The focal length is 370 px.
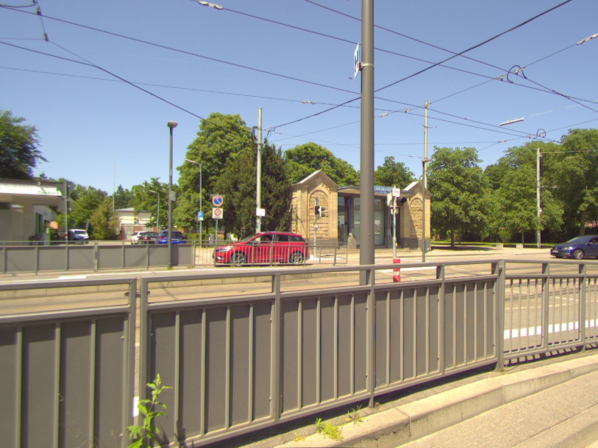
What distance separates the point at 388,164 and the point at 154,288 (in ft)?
115

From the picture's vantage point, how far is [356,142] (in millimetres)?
2644

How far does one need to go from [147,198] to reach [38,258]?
5455 cm

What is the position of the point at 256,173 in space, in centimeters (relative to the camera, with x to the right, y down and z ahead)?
(-269, -311, 2358)

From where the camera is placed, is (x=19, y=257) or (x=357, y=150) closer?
(x=357, y=150)

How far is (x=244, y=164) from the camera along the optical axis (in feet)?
80.4

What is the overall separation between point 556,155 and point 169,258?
164 ft

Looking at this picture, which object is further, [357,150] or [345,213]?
[345,213]

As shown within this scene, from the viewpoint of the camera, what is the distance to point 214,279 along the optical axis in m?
10.5

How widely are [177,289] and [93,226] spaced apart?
6468 cm

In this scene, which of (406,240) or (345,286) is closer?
(345,286)

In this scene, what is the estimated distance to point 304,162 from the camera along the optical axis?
44.3 meters

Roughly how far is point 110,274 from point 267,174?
595 inches

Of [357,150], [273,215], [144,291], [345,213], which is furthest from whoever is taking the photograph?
[345,213]

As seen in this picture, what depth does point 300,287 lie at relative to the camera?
967 centimetres

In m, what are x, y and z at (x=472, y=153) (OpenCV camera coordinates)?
(15.75, -6.16, 32.40)

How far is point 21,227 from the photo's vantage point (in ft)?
74.6

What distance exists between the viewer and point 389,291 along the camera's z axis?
917cm

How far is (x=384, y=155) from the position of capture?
40.7 metres

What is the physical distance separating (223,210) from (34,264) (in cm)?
1439

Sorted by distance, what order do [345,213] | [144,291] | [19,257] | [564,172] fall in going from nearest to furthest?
[144,291]
[19,257]
[345,213]
[564,172]

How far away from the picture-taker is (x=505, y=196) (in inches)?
1629

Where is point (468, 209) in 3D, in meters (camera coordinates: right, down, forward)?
(14.40, -1.22, 30.39)
